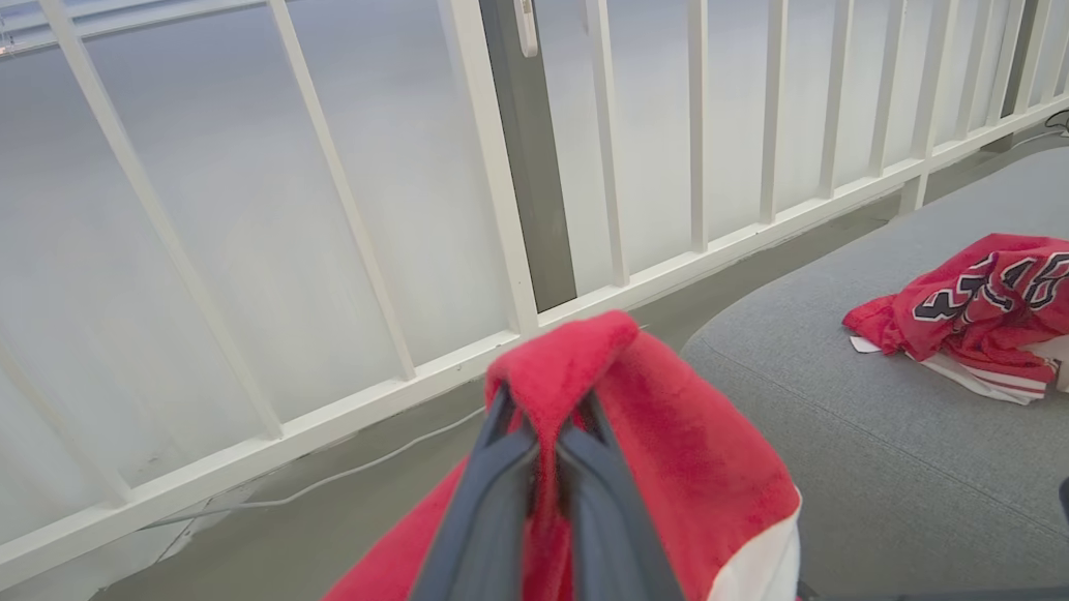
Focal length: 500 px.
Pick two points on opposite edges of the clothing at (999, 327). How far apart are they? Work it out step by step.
Actual size ≈ 13.7 cm
Edges: (986, 395), (1019, 236)
Size in the image = √((1019 - 986)² + (395 - 236)²) = 162 px
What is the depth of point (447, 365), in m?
0.784
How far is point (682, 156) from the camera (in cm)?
114.8
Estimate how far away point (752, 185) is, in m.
1.118
